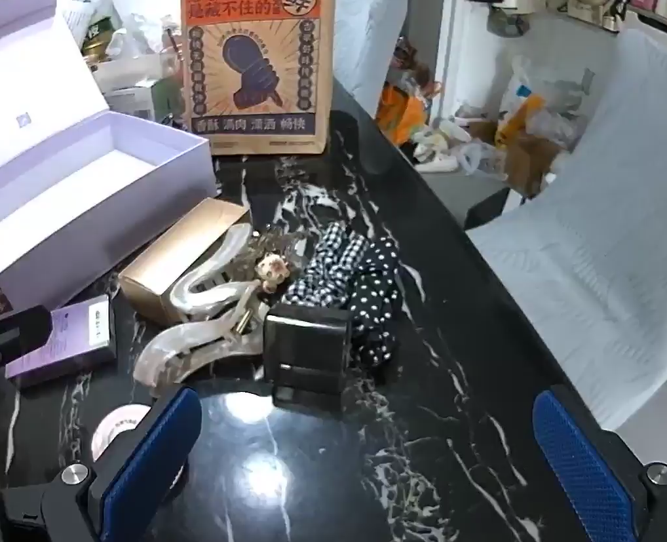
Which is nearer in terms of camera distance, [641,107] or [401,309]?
[401,309]

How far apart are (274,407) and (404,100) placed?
1.926 metres

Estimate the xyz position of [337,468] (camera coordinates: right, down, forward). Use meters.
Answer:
(0.001, 0.101, 0.189)

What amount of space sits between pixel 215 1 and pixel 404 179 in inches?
10.51

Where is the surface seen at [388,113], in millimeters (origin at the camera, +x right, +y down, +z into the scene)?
(270, -806, 1946)

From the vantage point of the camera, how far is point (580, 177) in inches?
26.02

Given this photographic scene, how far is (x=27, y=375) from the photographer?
0.682 feet

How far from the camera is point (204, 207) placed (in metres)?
0.293

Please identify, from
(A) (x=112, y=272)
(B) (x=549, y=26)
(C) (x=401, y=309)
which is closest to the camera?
(C) (x=401, y=309)

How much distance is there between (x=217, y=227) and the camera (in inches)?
10.80

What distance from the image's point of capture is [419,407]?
0.701 ft

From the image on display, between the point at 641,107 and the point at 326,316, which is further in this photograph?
the point at 641,107

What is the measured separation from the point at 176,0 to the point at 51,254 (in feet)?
3.186

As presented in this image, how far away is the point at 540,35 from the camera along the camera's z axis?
5.648ft

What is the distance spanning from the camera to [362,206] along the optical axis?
358 mm

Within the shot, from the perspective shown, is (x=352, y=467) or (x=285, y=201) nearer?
(x=352, y=467)

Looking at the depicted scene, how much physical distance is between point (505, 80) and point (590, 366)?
1.875 metres

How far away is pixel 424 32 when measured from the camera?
6.404 ft

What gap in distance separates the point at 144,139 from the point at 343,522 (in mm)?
419

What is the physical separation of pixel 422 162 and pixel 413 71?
630 millimetres

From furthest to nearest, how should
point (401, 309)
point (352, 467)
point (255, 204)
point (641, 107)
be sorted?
point (641, 107) → point (255, 204) → point (401, 309) → point (352, 467)

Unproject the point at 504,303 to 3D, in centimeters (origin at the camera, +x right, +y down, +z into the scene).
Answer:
(12.2, 2.4, 27.2)

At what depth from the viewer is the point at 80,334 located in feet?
0.755
